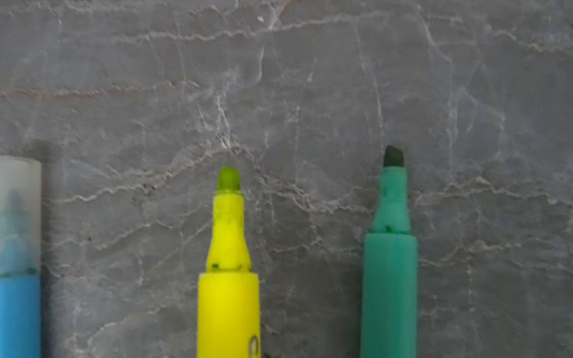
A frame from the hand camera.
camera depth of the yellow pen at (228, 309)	0.082 m
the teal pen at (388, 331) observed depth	0.108 m
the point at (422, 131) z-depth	0.133 m
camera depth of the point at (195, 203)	0.119 m
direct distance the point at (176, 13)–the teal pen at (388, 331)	0.120 m
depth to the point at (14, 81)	0.119 m
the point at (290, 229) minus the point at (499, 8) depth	-0.022 m
